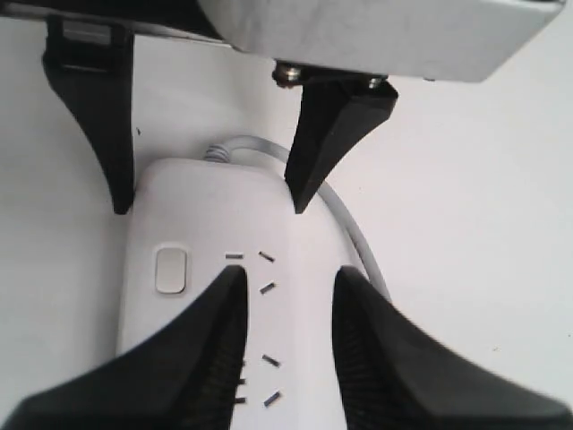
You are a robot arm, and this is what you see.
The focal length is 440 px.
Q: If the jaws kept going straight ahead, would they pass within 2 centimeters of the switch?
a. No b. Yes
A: a
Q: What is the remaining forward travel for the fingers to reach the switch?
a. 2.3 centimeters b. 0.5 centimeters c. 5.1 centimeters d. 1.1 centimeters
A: c
